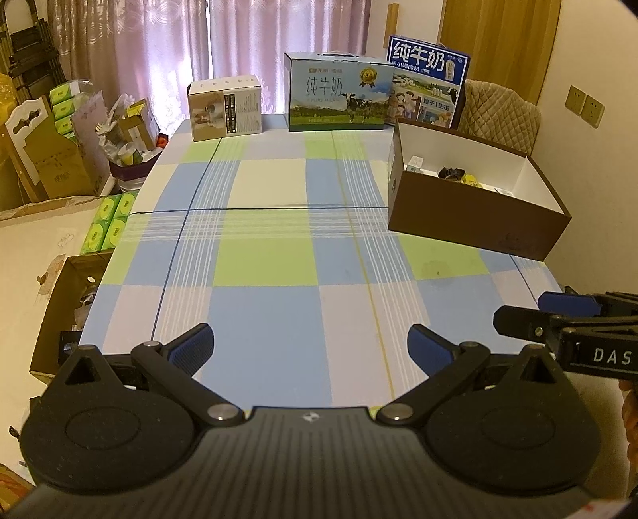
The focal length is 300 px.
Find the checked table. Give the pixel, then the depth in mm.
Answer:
[262,255], 456 mm

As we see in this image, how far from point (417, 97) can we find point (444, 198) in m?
0.475

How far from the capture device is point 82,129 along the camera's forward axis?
34.21 inches

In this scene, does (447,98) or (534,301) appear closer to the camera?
(534,301)

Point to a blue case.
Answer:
(429, 80)

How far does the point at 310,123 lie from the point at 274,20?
1037 mm

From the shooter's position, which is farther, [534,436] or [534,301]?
[534,301]

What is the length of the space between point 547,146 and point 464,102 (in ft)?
1.362

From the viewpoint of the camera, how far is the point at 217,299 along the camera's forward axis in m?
0.396

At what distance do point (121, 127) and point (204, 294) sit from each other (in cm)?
106.7

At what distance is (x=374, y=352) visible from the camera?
1.157ft

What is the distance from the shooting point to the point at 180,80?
1.388m

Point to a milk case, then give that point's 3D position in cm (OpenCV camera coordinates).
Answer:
(339, 93), at (7.3, -41.5, 68.6)

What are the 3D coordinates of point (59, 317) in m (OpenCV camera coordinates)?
(-0.641, 0.160, 0.543)

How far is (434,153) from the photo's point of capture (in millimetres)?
608

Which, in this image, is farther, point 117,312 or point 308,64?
point 308,64

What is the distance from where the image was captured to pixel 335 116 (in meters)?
0.738

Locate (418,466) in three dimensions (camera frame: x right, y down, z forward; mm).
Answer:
(20, 39, 43)

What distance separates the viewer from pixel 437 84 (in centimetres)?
66.2

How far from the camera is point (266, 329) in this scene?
0.369m
